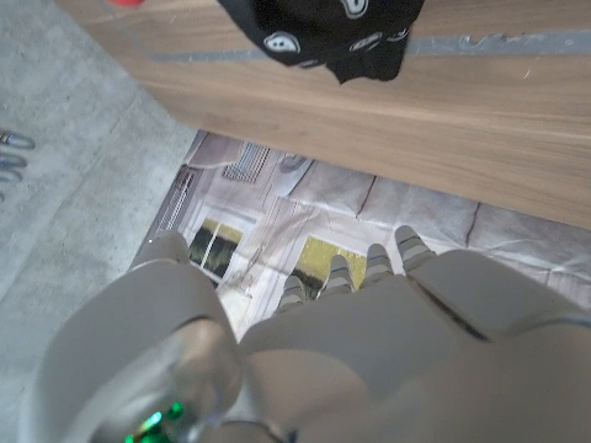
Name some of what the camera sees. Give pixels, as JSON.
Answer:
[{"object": "bandana", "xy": [321, 30]}]

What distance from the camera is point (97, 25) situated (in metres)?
0.628

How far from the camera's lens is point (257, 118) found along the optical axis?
61.9 cm

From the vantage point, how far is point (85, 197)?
793mm

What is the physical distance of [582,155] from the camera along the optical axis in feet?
1.006

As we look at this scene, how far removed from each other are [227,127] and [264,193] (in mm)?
213

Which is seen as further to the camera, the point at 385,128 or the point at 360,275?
the point at 360,275

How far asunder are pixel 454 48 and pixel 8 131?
2.988 ft

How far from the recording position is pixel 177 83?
0.678 metres

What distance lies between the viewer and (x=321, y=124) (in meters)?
0.509

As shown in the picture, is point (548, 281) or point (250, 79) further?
point (250, 79)

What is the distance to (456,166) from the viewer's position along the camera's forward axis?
0.421 meters

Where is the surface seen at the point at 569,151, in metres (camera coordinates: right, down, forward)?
(0.296, -0.069, 0.310)

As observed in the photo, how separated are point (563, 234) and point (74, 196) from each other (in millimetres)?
1087

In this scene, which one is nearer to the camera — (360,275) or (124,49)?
(360,275)

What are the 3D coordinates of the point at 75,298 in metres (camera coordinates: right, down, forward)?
(-0.704, 0.227, 0.847)

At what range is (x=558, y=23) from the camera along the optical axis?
0.736 feet

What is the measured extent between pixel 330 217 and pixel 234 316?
0.284 m
